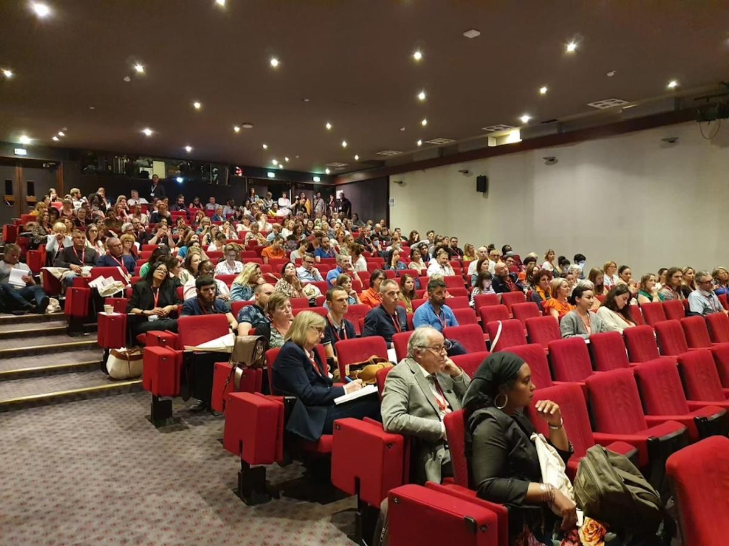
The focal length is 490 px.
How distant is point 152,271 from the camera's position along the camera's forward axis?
4.81 metres

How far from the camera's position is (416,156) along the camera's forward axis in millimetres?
15376

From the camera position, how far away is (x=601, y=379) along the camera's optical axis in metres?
2.58

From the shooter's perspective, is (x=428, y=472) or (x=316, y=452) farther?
(x=316, y=452)

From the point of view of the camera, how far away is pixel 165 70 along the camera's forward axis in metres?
7.62

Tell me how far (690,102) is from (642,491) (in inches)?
377

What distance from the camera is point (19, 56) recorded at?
6962mm

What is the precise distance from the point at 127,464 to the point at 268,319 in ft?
4.08

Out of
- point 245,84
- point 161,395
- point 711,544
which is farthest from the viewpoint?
point 245,84

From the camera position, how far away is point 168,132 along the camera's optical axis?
39.6 feet

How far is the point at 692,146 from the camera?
350 inches

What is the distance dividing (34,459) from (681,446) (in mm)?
3661

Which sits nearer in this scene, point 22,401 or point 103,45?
point 22,401

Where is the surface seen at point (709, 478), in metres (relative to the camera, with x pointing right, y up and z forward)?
(1.05, -0.63, 1.50)

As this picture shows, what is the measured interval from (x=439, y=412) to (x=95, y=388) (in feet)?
11.0

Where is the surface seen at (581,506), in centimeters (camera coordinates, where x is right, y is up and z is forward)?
(71, -76, 161)

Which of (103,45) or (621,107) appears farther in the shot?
(621,107)

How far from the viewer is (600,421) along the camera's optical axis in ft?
8.29

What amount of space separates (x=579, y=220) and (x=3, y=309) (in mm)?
10360

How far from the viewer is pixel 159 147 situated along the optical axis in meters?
14.2

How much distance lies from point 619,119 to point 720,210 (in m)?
2.65

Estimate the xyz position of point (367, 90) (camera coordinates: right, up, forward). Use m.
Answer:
(0.05, 3.20, 8.63)

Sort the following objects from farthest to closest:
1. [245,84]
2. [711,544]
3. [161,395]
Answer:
1. [245,84]
2. [161,395]
3. [711,544]
